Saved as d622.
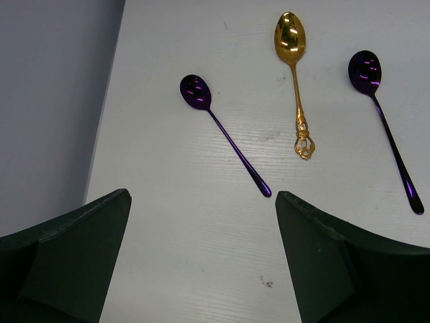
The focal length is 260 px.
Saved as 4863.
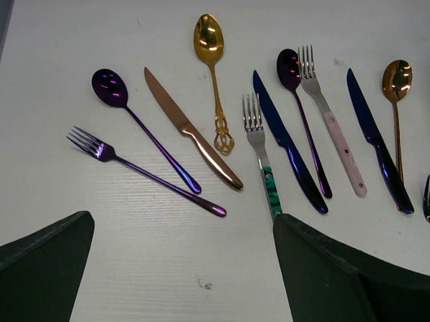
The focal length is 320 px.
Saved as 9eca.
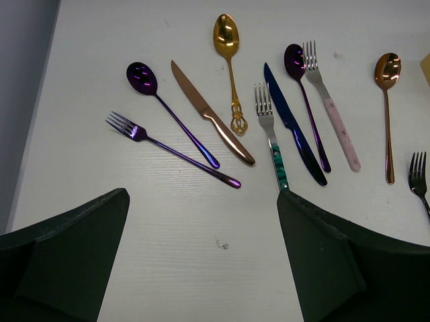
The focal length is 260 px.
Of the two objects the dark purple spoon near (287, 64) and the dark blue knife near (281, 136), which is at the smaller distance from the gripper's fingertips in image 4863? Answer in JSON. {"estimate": "dark blue knife"}
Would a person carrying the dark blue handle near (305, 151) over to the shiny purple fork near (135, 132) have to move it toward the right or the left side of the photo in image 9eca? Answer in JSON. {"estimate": "left"}
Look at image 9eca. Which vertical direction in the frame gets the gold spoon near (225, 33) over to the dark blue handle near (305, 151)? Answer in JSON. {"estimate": "down"}
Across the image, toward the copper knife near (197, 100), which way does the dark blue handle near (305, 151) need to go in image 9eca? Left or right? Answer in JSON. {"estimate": "left"}
